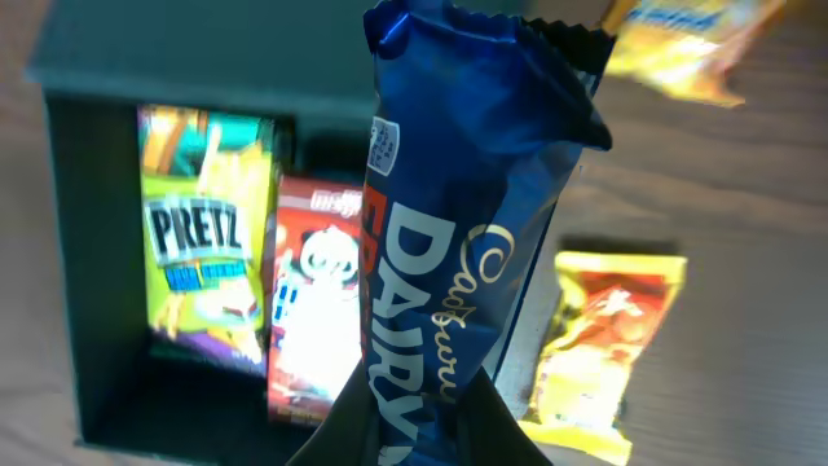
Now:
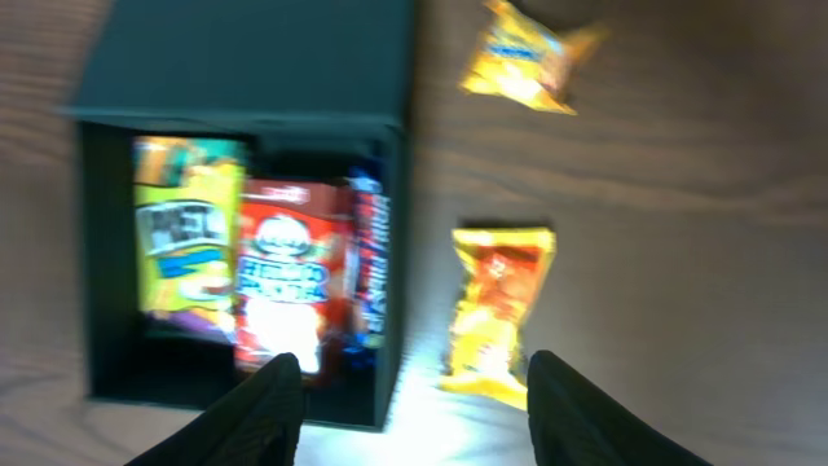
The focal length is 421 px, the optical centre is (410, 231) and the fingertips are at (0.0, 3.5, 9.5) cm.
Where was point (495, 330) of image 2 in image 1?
[601, 376]
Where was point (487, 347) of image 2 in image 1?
[587, 396]
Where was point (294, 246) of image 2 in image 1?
[347, 270]
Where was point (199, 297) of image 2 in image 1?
[220, 318]
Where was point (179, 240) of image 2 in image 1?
[195, 246]
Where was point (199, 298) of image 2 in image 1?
[220, 319]
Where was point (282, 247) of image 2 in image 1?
[331, 272]
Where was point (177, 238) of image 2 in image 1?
[193, 245]
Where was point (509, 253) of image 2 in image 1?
[625, 282]
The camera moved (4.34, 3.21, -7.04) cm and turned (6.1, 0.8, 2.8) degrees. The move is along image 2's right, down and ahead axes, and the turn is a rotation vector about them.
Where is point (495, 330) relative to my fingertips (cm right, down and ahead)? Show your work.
In image 1: (601, 376)
Lens distortion: small
Corrected for the turn = (601, 376) rotated by (-6.1, -0.8, -2.8) degrees = (610, 417)
Parallax in x = 610 - 495 = 115 px
Pixels from centre = 610 - 410 = 200 px
Depth = (focal length * move right - pixels from centre * move ahead) / parallax = (421 * 4.34 - 200 * (-7.04)) / 115 = (1827.14 - (-1408)) / 115 = 3235.14 / 115 = 28.1 cm
Right of the camera = (x - centre x) * depth / focal length = (495 - 410) * 28.1 / 421 = 5.7 cm
Down from the camera = (y - centre y) * depth / focal length = (330 - 231) * 28.1 / 421 = 6.6 cm
Offset = (right, down, depth) - fingertips = (5.7, 6.6, 28.1) - (0.0, 3.5, 9.5) = (5.7, 3.1, 18.6) cm
Between the fingers? no
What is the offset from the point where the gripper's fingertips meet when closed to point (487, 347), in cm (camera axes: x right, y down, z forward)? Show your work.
In image 1: (587, 396)
Lens distortion: small
Corrected for the turn = (587, 396) rotated by (-6.1, -0.8, -2.8) degrees = (598, 440)
Parallax in x = 598 - 487 = 111 px
Pixels from centre = 598 - 410 = 188 px
Depth = (focal length * move right - pixels from centre * move ahead) / parallax = (421 * 4.34 - 188 * (-7.04)) / 111 = (1827.14 - (-1323.52)) / 111 = 3150.66 / 111 = 28.4 cm
Right of the camera = (x - centre x) * depth / focal length = (487 - 410) * 28.4 / 421 = 5.2 cm
Down from the camera = (y - centre y) * depth / focal length = (347 - 231) * 28.4 / 421 = 7.8 cm
Offset = (right, down, depth) - fingertips = (5.2, 7.8, 28.4) - (0.0, 3.5, 9.5) = (5.2, 4.3, 18.9) cm
Between the fingers? no
